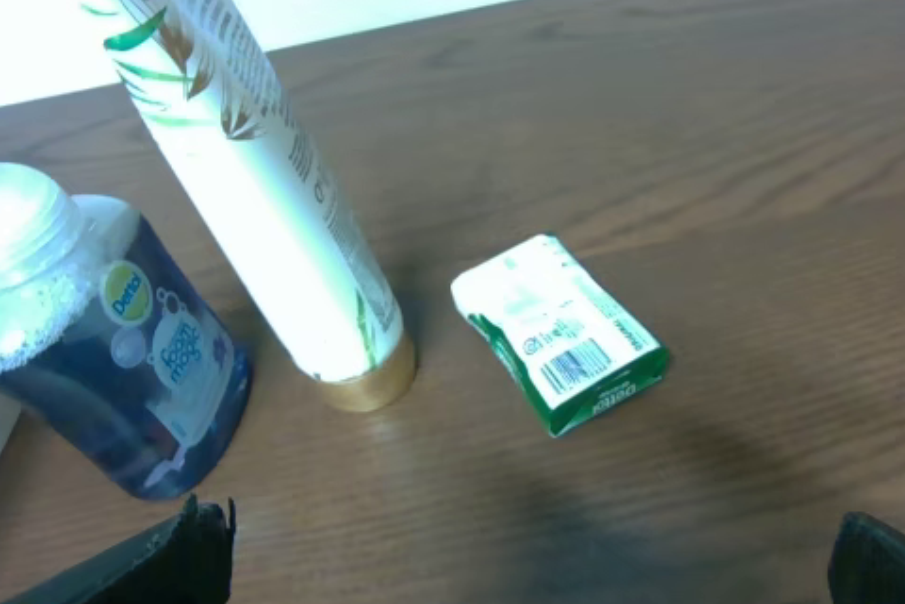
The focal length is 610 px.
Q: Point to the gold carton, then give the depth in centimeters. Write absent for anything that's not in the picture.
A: absent
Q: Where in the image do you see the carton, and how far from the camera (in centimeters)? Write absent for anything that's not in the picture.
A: (x=557, y=336), 24.3 centimeters
